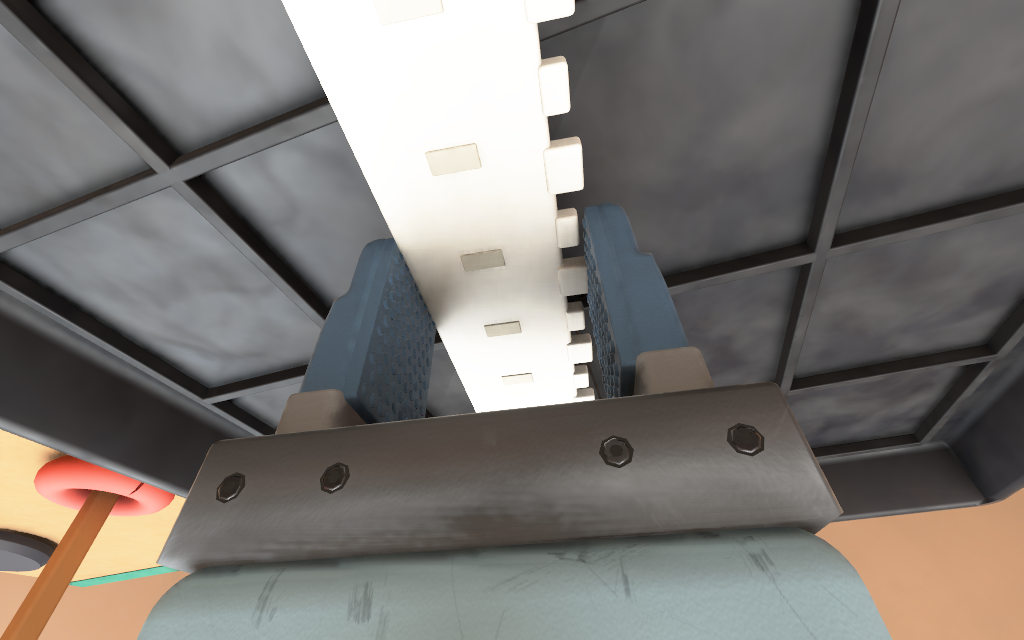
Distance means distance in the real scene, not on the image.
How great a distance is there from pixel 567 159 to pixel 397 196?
42mm

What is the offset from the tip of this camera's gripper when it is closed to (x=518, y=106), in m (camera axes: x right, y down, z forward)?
(0.005, -0.030, -0.040)

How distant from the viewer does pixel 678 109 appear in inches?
5.56

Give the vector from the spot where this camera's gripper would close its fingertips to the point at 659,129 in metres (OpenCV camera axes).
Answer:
(0.054, -0.051, 0.016)

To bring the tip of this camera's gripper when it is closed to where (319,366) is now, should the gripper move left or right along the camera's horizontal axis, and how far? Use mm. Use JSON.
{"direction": "left", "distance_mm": 38}

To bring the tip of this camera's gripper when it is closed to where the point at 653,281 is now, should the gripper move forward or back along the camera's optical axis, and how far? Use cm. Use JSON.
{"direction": "back", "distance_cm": 4.0}

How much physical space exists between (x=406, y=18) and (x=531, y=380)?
0.122 metres

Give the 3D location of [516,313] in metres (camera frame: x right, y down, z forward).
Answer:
(0.001, -0.002, 0.139)

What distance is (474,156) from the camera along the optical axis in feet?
0.320

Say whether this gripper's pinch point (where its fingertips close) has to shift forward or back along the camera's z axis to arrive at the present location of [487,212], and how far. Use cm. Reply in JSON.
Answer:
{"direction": "back", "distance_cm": 2.1}

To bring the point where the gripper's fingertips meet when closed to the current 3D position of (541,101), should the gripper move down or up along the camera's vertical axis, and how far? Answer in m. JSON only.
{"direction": "up", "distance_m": 0.031}

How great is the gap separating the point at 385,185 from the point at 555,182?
4.1 centimetres

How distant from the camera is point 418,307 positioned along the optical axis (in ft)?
0.426

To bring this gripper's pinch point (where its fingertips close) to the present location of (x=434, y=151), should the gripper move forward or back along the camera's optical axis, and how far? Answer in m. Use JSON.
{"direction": "back", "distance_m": 0.034}

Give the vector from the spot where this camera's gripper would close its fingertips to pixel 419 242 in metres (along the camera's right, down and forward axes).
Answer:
(-0.022, -0.006, -0.014)

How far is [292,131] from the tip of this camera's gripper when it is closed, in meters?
0.079

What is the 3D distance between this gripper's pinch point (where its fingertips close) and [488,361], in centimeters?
4.1

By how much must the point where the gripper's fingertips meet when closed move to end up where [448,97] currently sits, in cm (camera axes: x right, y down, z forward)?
(-1.0, -3.2, -4.2)

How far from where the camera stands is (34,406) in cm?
20.3

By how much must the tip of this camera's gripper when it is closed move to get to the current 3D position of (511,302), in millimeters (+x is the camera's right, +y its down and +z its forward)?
(3, 9, 4)
